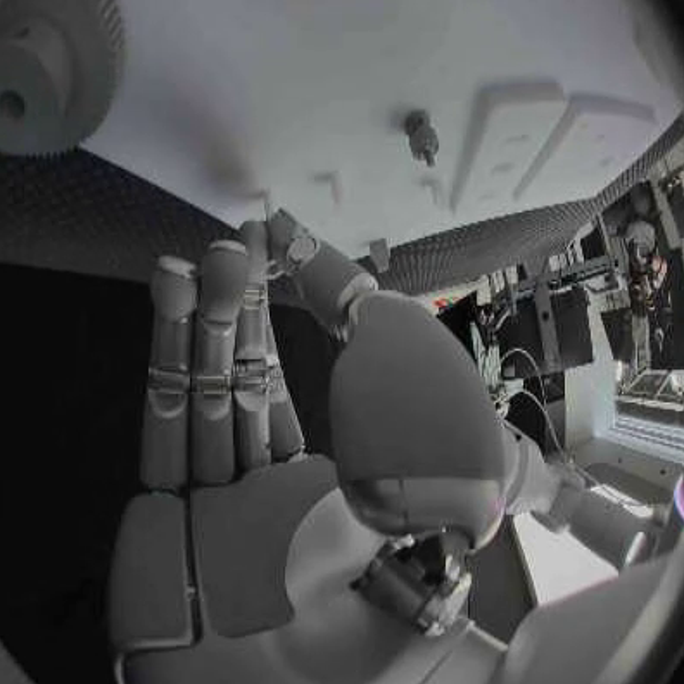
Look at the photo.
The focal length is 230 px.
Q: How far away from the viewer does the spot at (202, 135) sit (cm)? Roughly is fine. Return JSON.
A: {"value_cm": 7}
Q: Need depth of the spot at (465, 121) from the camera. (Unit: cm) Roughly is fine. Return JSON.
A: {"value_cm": 9}
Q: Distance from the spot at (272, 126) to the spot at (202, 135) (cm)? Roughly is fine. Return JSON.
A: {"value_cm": 3}
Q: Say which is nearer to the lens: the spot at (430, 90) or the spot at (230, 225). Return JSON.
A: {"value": "spot at (430, 90)"}
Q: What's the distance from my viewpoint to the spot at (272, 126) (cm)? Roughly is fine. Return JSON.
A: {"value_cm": 8}
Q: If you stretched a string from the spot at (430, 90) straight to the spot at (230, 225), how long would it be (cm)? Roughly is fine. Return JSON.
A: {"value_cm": 14}
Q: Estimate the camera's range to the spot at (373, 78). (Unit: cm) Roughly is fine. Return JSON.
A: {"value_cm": 7}
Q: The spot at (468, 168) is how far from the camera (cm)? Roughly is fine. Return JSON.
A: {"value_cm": 12}
